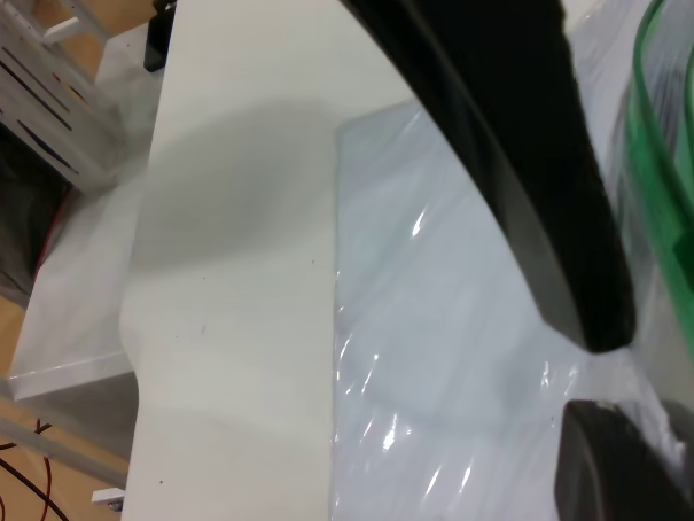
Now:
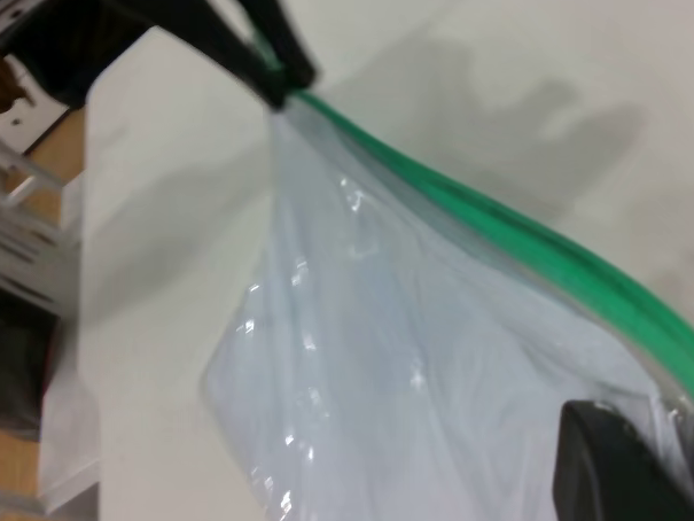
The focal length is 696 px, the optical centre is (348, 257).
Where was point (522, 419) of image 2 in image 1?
out of view
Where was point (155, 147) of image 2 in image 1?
[274, 59]
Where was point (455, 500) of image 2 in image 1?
out of view
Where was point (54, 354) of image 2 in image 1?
[61, 223]
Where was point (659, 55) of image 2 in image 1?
out of view
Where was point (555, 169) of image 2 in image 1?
out of view
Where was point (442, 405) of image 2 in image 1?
out of view
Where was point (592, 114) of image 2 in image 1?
out of view
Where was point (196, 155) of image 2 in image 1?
[332, 91]
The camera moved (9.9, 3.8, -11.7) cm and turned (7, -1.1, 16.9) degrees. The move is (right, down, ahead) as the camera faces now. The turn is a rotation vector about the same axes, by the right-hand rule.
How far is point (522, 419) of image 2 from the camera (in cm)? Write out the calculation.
Match in image 1: out of view, so can't triangulate
Depth ≈ 25.6 cm
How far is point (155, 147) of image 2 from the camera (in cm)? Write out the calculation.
Match in image 1: (274, 59)
Lens distortion: small
With the camera's turn undone = (274, 59) rotated by (-7, 1.1, -16.9) degrees = (248, 174)
Parallax in x = 248 − 155 = 93 px
Pixels from centre = 248 − 348 = -100 px
Depth = (focal length × move right − pixels from centre × move ahead) ÷ parallax = (696 × 9.9 − (-100) × (-11.7)) ÷ 93 = (6890.4 − 1170) ÷ 93 = 5720.4 ÷ 93 = 61.5 cm
